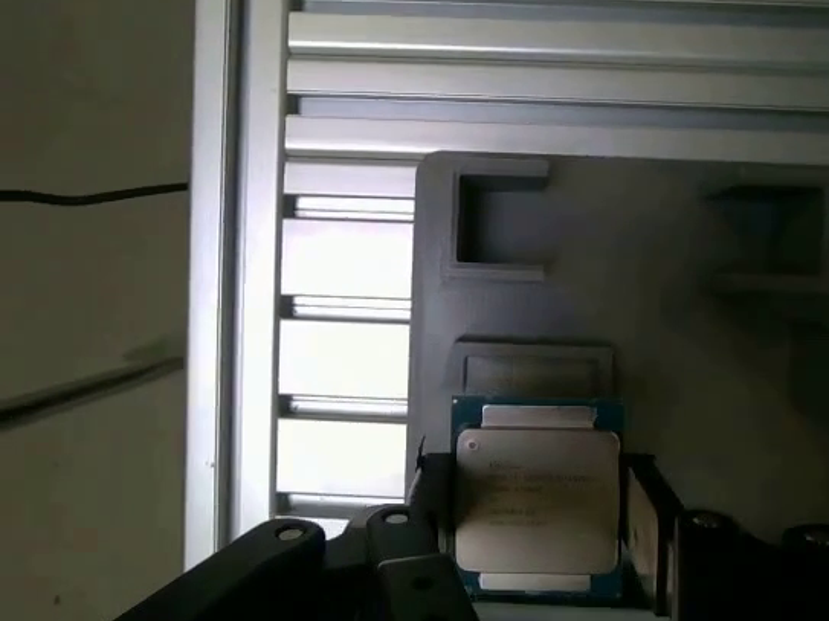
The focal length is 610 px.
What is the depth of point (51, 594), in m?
1.107
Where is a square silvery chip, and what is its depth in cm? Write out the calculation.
Pixel: (538, 493)
Endpoints: (537, 429), (537, 574)
Apparent size = 574 - 429 = 145 px
Actual size ≈ 3.8 cm
Distance = focal length * actual size / apparent size = 610 * 3.8 / 145 = 16.0 cm
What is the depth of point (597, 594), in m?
0.156
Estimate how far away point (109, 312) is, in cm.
107.4
